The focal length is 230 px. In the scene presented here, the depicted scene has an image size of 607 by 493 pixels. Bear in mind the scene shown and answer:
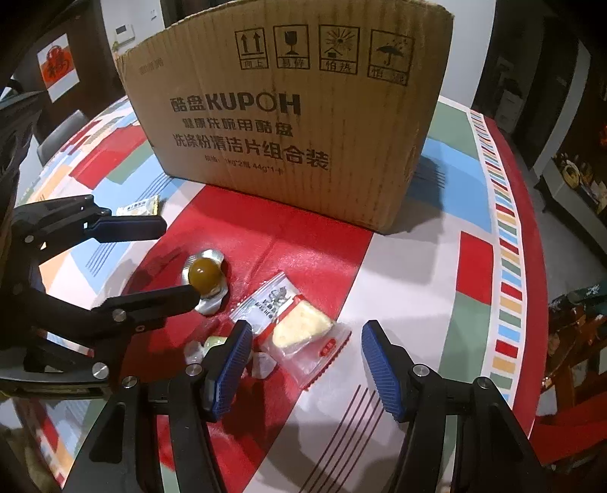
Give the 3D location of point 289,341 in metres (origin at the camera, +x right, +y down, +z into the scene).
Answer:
(-0.009, 0.043, 0.121)

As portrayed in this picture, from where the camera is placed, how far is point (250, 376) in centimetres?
11.8

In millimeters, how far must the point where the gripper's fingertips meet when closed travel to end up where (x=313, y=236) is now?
65

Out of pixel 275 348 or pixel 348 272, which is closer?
pixel 275 348

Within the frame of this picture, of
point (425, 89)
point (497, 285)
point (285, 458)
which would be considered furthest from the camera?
point (497, 285)

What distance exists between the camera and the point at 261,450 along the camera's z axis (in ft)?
0.313

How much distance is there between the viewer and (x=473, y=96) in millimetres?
731

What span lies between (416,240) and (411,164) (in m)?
0.073

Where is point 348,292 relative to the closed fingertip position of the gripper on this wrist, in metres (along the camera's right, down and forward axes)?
(0.025, -0.017, 0.014)

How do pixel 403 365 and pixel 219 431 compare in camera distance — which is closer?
pixel 403 365

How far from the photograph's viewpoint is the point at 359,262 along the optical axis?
0.153m

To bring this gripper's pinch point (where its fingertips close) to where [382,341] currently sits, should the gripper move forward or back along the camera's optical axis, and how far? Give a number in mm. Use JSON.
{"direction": "back", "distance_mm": 35}

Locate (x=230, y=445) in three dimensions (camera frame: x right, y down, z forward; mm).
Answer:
(-43, 104, 97)

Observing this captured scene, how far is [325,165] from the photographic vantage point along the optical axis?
12.8 centimetres

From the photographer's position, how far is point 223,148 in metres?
0.146

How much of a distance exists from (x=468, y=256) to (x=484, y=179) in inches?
5.17

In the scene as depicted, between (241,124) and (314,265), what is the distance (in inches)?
4.03

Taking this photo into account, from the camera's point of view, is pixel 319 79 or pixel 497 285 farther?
pixel 497 285

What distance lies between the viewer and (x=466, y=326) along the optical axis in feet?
0.414

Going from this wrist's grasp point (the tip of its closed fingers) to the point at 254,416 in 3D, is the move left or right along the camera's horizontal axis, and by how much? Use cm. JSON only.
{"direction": "left", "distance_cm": 3.0}

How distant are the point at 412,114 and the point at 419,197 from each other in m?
0.117

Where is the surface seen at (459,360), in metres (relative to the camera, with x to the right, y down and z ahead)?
(0.096, 0.063, 0.116)

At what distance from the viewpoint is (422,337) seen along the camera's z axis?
12.6 centimetres

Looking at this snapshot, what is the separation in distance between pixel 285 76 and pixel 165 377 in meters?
0.183

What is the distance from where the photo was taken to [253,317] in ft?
0.426

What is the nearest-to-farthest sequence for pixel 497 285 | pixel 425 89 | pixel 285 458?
pixel 425 89 → pixel 285 458 → pixel 497 285

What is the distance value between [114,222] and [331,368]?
162 millimetres
